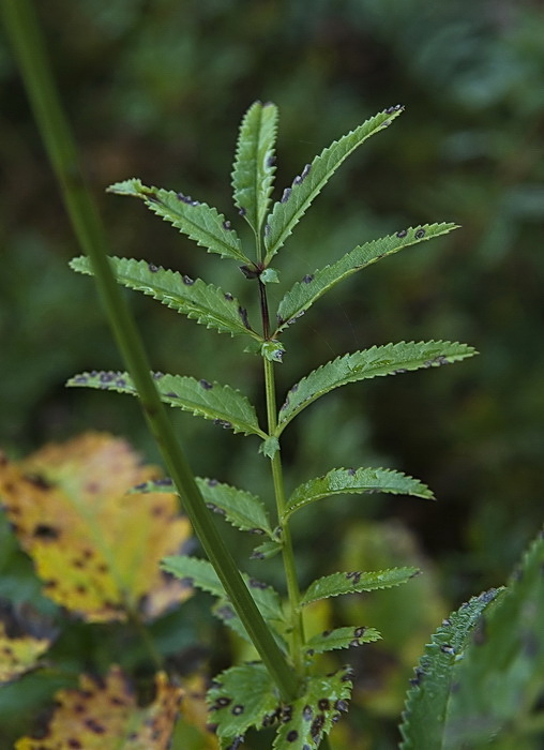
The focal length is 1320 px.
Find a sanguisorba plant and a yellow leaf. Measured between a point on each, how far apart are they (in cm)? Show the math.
Sanguisorba plant: at (236, 413), depth ≈ 32.9 cm
Yellow leaf: at (109, 716), depth ≈ 40.3 cm
Gap in the image plane ≈ 10.3 cm
Depth gap = 40.3 - 32.9 = 7.4 cm
Total distance = √(gap in the image plane² + depth gap²) = √(10.3² + 7.4²) = 12.7 cm
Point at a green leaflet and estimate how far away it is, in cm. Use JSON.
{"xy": [186, 396], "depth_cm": 32.9}
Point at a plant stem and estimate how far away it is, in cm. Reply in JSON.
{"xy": [282, 505], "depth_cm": 32.6}
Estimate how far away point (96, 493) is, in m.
0.488
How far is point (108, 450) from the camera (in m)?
0.507
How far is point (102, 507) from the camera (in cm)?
48.1
